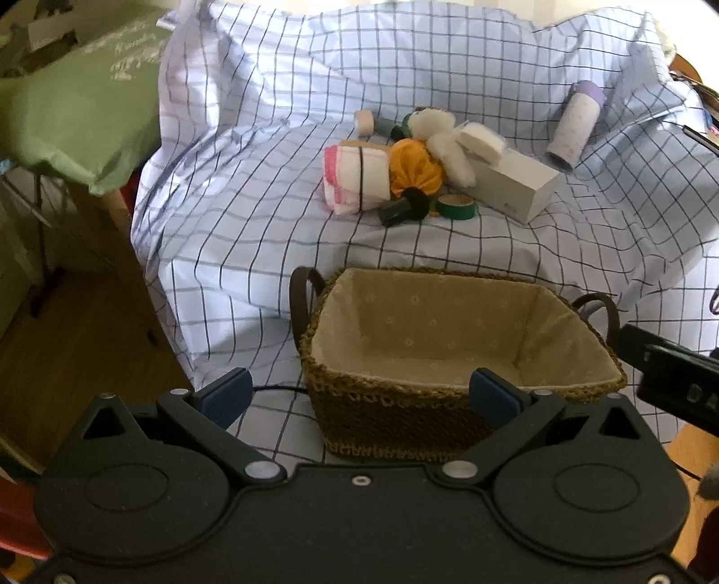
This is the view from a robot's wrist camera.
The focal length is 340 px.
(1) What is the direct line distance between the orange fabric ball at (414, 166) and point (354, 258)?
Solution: About 0.128 m.
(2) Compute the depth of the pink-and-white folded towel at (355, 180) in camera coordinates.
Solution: About 0.341 m.
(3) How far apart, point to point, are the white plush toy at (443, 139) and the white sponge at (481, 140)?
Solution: About 0.047 m.
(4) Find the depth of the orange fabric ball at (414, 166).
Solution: About 0.357 m.
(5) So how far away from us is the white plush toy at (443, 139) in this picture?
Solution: About 0.355 m.
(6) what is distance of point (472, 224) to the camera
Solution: About 0.350 m.
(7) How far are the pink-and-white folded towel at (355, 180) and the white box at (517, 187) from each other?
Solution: About 0.186 m.
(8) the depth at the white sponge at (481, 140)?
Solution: About 0.350 m.
